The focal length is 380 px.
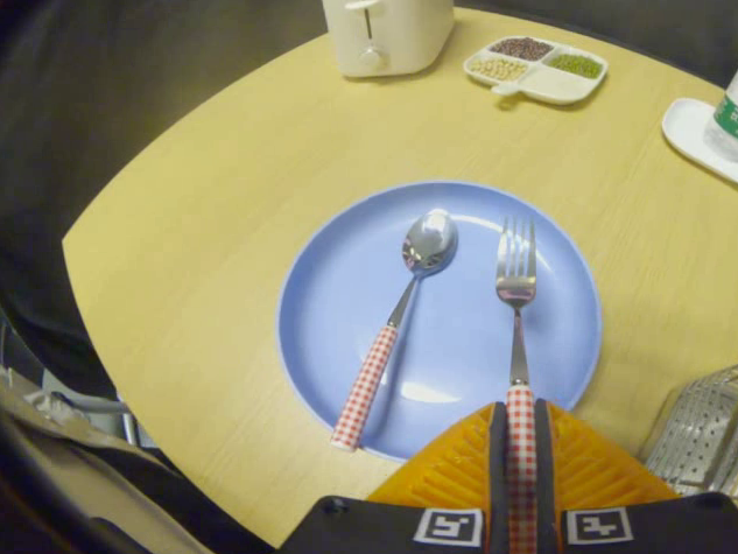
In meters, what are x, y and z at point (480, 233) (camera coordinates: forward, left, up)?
(0.277, -0.083, 0.037)

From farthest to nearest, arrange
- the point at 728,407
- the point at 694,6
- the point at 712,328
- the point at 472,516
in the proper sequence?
the point at 694,6 > the point at 712,328 > the point at 728,407 > the point at 472,516

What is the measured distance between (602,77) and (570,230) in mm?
285

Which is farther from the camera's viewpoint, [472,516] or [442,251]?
[442,251]

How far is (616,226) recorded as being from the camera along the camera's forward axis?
25.6 centimetres

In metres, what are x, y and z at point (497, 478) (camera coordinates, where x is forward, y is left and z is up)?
(0.090, -0.029, -0.066)

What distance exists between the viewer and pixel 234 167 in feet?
1.38

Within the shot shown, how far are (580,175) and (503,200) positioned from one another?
9.5 centimetres

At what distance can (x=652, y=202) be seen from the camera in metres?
0.26

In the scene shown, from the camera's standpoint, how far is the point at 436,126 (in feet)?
1.18

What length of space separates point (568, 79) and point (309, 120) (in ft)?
1.01

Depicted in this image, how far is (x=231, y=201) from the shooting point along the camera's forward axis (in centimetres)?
39.2

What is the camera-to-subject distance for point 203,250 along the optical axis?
0.37m

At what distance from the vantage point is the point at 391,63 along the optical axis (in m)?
0.40

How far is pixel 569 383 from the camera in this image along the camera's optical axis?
19.6 centimetres

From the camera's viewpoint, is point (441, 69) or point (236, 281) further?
point (441, 69)

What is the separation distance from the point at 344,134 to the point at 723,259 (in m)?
0.40

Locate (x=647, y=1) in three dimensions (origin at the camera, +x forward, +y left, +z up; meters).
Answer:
(0.317, -0.360, 0.500)

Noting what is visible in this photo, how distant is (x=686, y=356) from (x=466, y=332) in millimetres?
161

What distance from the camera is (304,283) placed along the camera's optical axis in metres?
0.28

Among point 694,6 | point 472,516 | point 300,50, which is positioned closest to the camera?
point 472,516

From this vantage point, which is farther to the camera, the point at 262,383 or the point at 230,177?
the point at 230,177

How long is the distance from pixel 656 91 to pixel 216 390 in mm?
606
